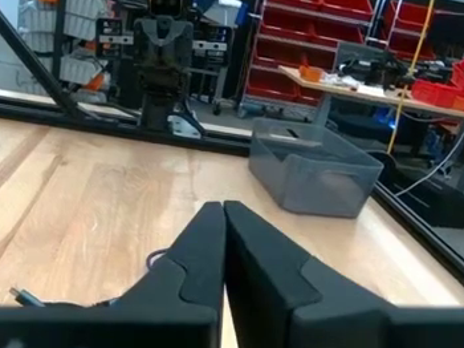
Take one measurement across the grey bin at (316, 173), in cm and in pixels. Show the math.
True size ≈ 18.7 cm
Edge pixels: (250, 162), (377, 178)
Size in pixels = √((377 − 250)² + (178 − 162)²) = 128 px
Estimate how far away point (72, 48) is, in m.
2.672
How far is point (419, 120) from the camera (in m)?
3.354
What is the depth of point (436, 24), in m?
3.611
